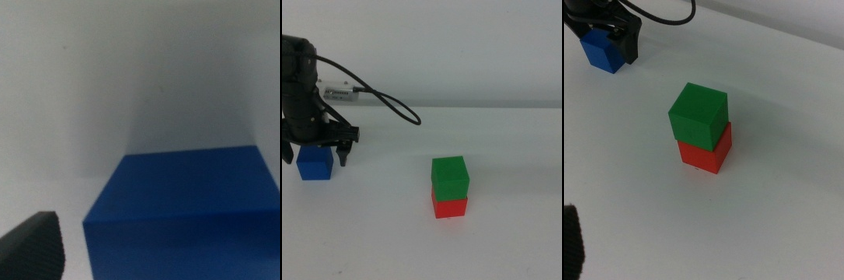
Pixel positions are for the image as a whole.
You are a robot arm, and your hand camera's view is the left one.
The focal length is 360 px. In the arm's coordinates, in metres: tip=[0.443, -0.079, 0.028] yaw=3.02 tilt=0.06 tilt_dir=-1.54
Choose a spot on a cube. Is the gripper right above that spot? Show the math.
Cube: at (187, 217)
Going straight down, the gripper lands at: (195, 238)
Gap right in the image ≈ -0.002 m
Gap up in the image ≈ 0.011 m
Image right, in the arm's axes = (cos(yaw), sin(yaw)) = (cos(3.02), sin(3.02)) = (-0.993, 0.121)
Image up, in the arm's axes = (-sin(yaw), cos(yaw)) = (-0.121, -0.993)
Move = gap right × image right + gap up × image up = -0.002 × (-0.993, 0.121) + 0.011 × (-0.121, -0.993) = (0.001, -0.011) m
Target = tip + move = (0.443, -0.079) + (0.001, -0.011) = (0.444, -0.090) m
Length of the move = √(0.001² + (-0.011)²) = 0.011 m
Lined up (within 0.02 m)? 0.011 < 0.02, so yes
